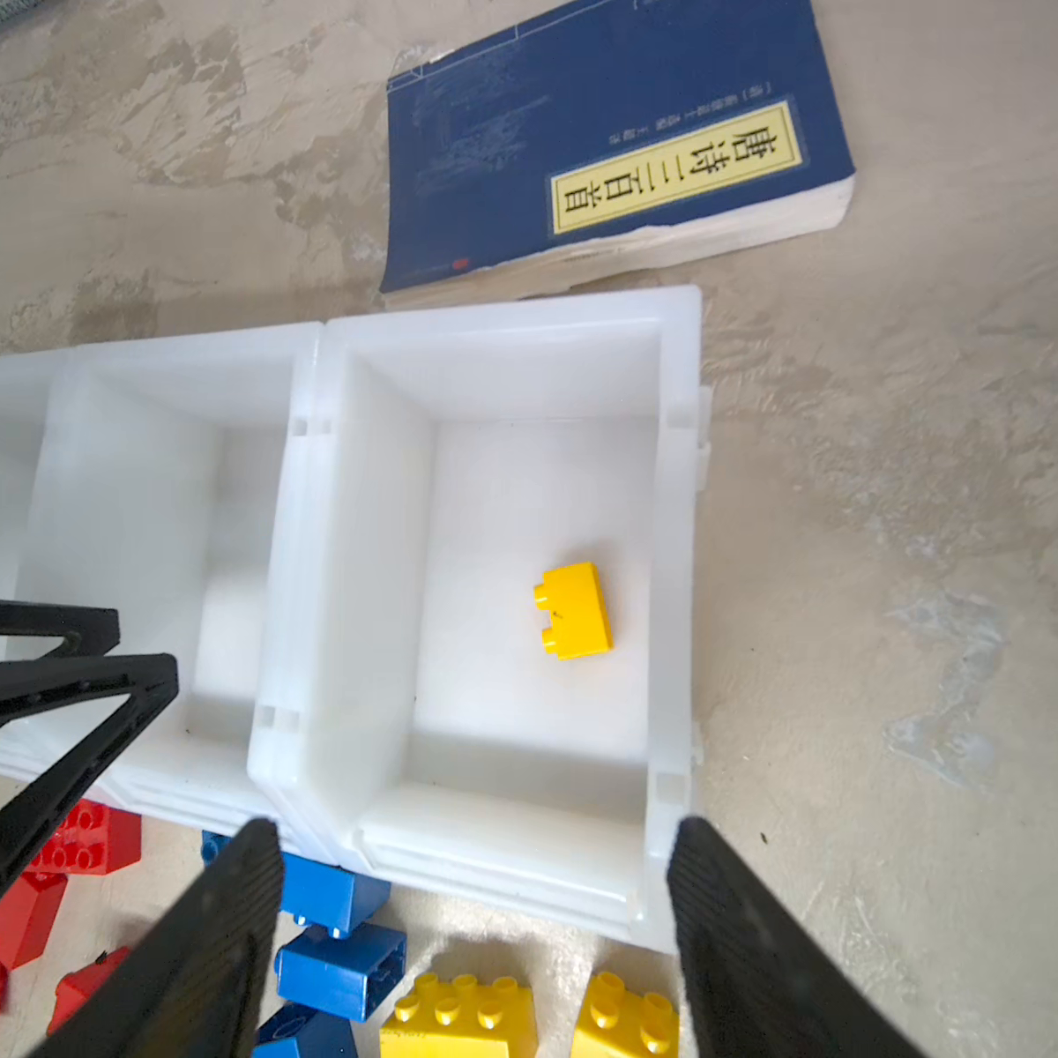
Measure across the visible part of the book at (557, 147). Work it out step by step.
True span ≈ 18.5 cm
Endpoints: (391, 187), (830, 83)
Apparent span = √((830 - 391)² + (187 - 83)²) = 451 px
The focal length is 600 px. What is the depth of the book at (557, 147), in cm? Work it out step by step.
Distance from the camera = focal length · true span / apparent span = 600 · 18.5 / 451 = 24.6 cm
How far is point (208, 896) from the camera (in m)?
0.076
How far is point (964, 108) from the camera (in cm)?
21.8
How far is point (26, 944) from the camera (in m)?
0.297
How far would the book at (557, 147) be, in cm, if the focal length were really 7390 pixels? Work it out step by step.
Distance from the camera = focal length · true span / apparent span = 7390 · 18.5 / 451 = 303.1 cm
